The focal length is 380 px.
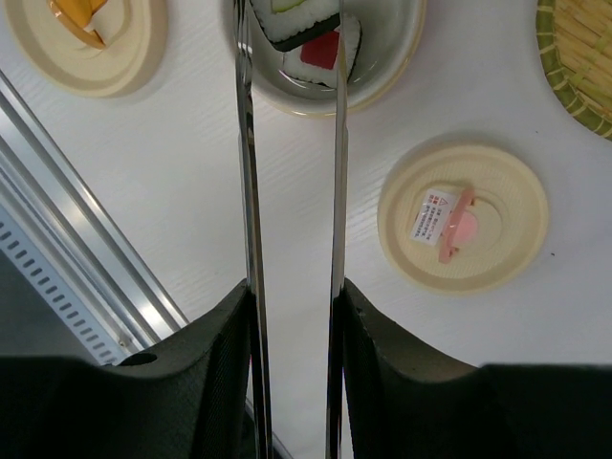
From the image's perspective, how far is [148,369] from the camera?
63 millimetres

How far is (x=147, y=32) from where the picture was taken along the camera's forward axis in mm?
252

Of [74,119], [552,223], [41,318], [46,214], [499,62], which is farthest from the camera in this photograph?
[41,318]

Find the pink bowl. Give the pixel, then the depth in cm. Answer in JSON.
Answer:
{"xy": [387, 76], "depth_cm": 20.6}

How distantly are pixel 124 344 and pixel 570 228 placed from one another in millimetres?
421

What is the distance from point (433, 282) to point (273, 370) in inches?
7.22

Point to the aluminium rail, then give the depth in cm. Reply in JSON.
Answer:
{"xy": [86, 220], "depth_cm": 34.0}

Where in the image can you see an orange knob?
(78, 11)

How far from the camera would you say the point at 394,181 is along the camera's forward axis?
0.26 metres

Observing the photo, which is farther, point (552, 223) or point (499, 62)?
point (552, 223)

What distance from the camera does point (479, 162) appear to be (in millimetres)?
251

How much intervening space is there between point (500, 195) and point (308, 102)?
148mm

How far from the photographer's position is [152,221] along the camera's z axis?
0.33 metres

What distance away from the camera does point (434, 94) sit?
25.3 centimetres

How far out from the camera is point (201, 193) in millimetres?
311

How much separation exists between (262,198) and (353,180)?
74 millimetres

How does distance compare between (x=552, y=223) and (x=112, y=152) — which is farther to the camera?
(x=112, y=152)

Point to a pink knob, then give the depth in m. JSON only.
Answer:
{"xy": [464, 225], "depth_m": 0.264}

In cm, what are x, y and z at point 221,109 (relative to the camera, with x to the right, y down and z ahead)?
(-6.4, -9.3, 28.1)

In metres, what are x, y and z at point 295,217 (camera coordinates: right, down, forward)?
(-0.009, -0.012, 0.305)

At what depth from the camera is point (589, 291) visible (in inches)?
11.28
